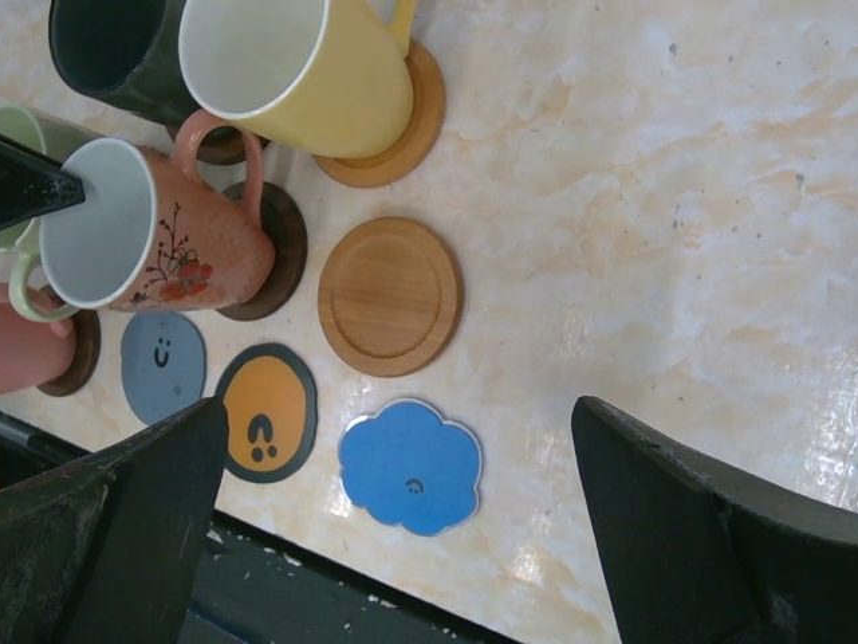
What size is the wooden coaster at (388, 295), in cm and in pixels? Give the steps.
Physical span ~ 8.9 cm
Edges: (390, 216), (390, 376)
Apparent span = 376 - 216 = 160 px
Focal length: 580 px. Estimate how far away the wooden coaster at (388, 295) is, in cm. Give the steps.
Distance from the camera = focal length * physical span / apparent span = 580 * 8.9 / 160 = 32.3 cm
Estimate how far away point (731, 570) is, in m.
0.076
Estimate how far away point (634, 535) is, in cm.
10.8
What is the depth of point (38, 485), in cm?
8.8
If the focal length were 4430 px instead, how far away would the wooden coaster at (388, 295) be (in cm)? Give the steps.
Distance from the camera = focal length * physical span / apparent span = 4430 * 8.9 / 160 = 246.4 cm
